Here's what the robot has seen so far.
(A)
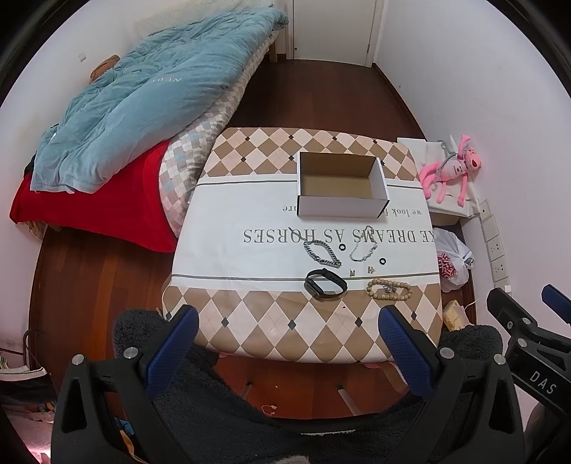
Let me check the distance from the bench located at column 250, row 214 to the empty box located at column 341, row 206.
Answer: 18.8 cm
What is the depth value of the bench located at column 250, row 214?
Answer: 45.5 cm
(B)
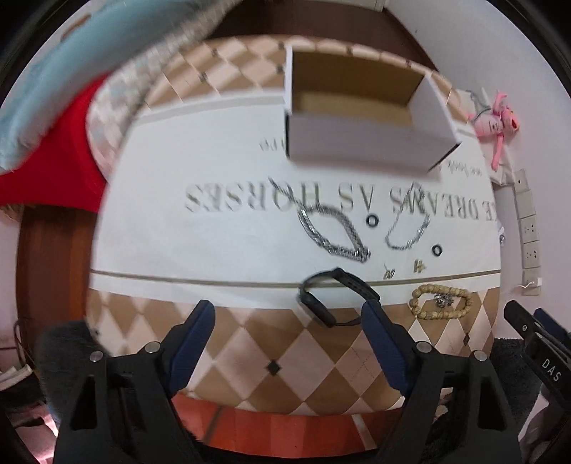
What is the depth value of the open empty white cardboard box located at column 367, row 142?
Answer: 19.8 cm
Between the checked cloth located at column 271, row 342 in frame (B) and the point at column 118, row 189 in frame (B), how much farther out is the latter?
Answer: 2.9 cm
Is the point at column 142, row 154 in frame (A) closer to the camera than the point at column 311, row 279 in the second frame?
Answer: No
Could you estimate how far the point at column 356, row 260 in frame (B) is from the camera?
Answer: 20.6 cm
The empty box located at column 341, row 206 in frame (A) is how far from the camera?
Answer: 41.5 cm
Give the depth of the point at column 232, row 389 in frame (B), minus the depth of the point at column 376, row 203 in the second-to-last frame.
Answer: -21.3 cm
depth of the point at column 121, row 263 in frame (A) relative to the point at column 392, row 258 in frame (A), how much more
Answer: 45.3 cm
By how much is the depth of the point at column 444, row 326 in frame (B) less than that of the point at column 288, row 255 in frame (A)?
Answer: 22.6 cm
